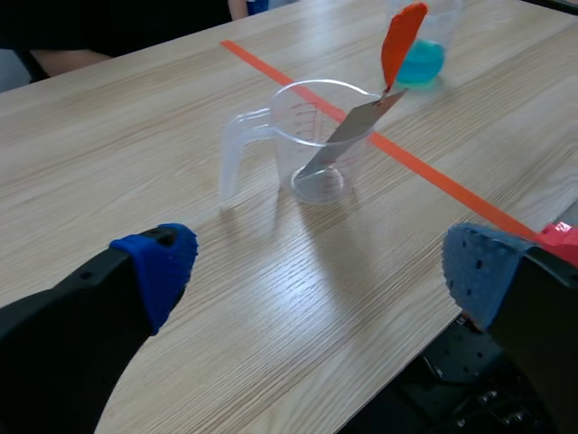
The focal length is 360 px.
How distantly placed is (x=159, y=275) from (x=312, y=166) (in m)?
0.21

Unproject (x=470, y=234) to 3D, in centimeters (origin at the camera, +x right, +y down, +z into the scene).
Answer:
(5.1, 0.3, 10.0)

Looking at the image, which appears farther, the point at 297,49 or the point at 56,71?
the point at 56,71

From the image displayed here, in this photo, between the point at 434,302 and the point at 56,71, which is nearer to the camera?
the point at 434,302

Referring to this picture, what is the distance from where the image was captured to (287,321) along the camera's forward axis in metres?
0.27

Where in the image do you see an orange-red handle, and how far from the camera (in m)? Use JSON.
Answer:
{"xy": [400, 42], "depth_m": 0.182}

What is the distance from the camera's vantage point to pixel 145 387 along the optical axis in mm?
240

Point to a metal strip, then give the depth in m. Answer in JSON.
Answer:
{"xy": [348, 136], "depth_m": 0.270}

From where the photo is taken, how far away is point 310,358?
25.1 cm

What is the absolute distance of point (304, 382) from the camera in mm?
240

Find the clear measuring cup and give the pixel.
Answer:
(302, 150)

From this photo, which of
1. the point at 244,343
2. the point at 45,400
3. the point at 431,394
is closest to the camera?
the point at 45,400

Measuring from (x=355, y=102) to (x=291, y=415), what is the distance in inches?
10.06

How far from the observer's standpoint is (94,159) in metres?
0.40

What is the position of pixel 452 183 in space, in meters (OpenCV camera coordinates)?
(0.162, -0.042, 0.359)

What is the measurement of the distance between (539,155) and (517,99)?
114mm

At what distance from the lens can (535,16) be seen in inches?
24.44

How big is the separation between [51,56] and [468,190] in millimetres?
694

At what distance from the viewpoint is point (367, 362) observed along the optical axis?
0.25 metres

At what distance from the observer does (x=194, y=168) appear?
38.3 centimetres
